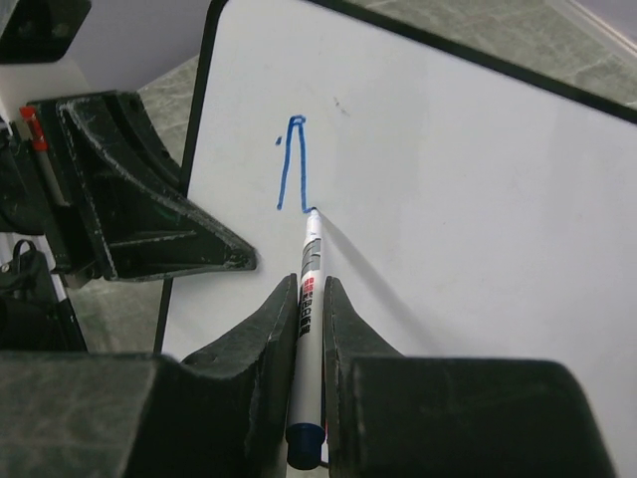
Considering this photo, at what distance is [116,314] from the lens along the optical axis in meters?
0.440

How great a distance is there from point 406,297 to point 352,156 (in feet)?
0.282

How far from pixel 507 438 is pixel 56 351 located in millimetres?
516

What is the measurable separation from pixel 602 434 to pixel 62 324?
52.7cm

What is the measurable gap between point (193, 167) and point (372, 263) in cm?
11.3

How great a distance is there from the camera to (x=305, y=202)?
213mm

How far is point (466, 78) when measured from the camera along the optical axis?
0.177m

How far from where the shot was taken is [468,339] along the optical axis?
22.9cm

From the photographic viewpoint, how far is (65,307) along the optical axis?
44.8 centimetres

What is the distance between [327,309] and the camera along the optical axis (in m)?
0.110

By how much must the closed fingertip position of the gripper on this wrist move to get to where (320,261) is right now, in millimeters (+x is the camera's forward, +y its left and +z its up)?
(15, -3, 8)

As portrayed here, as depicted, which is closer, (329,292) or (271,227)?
(329,292)

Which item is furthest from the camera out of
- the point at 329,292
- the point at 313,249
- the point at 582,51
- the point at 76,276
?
the point at 582,51

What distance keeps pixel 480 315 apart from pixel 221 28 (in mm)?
202

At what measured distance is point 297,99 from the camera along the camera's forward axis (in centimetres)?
19.3

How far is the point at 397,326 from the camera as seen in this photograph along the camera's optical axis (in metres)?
0.233

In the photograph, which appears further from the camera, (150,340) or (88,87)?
(150,340)

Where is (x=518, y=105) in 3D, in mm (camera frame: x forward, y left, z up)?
(178, -88, 60)

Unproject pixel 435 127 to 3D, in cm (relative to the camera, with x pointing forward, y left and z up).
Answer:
(18.8, -5.2, 5.2)

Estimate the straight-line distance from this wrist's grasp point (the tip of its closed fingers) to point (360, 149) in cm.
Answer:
8.2

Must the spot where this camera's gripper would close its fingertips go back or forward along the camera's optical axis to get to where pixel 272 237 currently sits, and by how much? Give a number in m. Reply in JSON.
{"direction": "forward", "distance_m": 0.075}

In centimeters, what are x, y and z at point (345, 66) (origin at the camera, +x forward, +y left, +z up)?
(18.4, -0.9, 8.0)

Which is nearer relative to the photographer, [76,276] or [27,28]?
[27,28]

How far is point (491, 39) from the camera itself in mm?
499

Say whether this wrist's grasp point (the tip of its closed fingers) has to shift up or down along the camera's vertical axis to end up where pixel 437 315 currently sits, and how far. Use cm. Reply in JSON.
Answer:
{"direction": "down", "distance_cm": 2.7}

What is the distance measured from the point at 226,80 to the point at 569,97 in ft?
0.528

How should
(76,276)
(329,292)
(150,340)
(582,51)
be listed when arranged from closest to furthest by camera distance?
(329,292) → (76,276) → (150,340) → (582,51)
